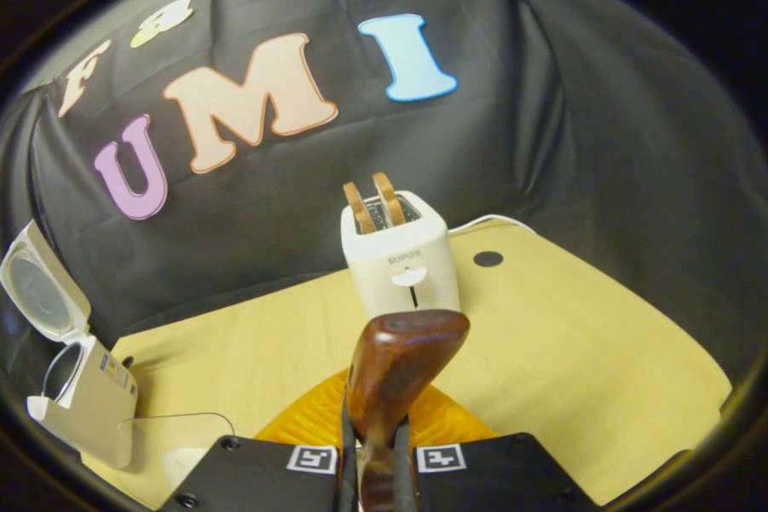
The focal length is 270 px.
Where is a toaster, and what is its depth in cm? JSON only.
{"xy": [401, 254], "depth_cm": 29.1}
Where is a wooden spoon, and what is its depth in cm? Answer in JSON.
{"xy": [396, 357], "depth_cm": 7.0}
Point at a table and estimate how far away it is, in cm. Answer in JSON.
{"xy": [580, 357], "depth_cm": 24.6}
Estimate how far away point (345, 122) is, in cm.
54.7
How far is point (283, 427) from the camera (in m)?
0.08
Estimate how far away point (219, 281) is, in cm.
68.1
